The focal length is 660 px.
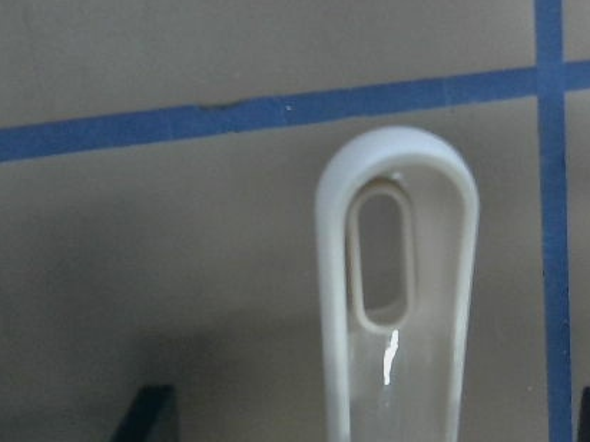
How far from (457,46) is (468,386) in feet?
0.39

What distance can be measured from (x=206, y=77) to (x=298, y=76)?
28mm

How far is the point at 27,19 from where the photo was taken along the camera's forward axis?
0.20 meters

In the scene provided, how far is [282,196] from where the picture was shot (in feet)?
0.71

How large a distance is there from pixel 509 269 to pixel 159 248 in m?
0.12

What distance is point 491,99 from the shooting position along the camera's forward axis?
0.22 m

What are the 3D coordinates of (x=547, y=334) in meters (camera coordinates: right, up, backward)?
(0.092, -0.041, -0.235)

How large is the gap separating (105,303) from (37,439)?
51mm

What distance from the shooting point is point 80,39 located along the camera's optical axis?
201mm

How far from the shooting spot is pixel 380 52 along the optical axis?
0.21m

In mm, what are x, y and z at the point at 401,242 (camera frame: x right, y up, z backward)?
(36, -7, -222)

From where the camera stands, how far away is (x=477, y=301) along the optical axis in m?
0.23

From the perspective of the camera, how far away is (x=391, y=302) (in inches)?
8.81

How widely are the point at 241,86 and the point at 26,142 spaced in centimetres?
6.7

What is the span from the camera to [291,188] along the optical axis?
0.706 feet

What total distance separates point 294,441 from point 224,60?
0.13 metres

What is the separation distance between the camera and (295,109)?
211 millimetres

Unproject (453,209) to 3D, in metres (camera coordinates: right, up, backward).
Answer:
(0.053, 0.004, -0.219)
